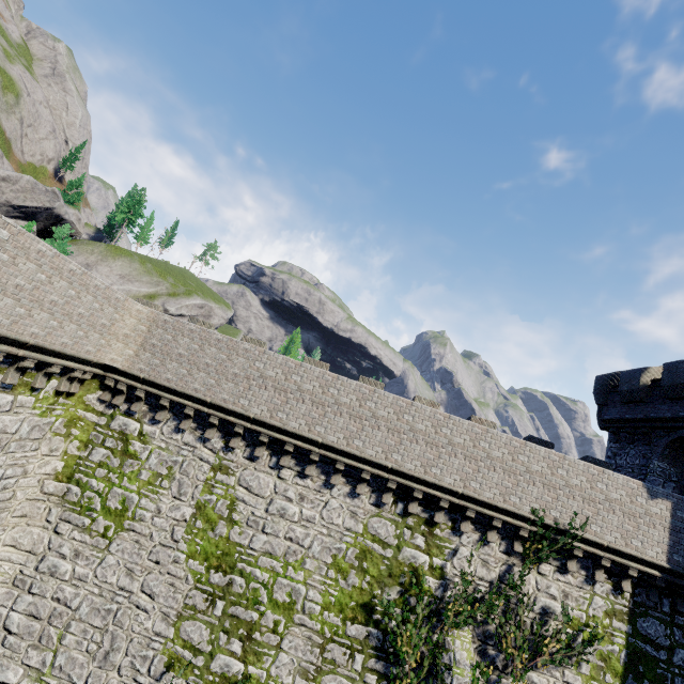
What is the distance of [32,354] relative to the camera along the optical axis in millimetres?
9828

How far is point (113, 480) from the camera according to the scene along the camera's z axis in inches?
491

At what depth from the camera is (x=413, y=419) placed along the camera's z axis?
510 inches

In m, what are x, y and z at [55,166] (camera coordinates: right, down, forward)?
(-53.86, -33.00, 64.19)

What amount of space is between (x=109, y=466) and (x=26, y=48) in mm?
105562

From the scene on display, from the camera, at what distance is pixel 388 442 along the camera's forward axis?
12703 millimetres

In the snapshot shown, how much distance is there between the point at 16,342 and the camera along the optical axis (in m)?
9.17

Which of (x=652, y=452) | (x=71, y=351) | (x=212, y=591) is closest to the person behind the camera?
(x=71, y=351)

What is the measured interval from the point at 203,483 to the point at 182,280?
51.5m

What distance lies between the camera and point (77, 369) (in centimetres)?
1167

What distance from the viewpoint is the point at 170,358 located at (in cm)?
1312

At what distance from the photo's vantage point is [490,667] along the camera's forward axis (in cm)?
1155

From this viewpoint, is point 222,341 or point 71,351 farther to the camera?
point 222,341

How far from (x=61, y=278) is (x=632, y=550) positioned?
2070cm

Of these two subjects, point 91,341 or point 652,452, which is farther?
point 652,452

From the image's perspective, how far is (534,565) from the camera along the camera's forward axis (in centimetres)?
1227

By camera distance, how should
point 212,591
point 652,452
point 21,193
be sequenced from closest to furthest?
point 212,591 < point 652,452 < point 21,193

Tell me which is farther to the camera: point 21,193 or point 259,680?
point 21,193

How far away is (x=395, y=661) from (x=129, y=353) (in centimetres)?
1437

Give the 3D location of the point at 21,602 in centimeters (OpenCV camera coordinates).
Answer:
(-1070, 870, 1144)

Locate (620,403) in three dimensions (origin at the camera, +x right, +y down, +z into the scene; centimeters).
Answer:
(1600, 353, 1966)

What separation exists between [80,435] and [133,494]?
297 centimetres

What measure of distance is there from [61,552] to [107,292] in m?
9.13
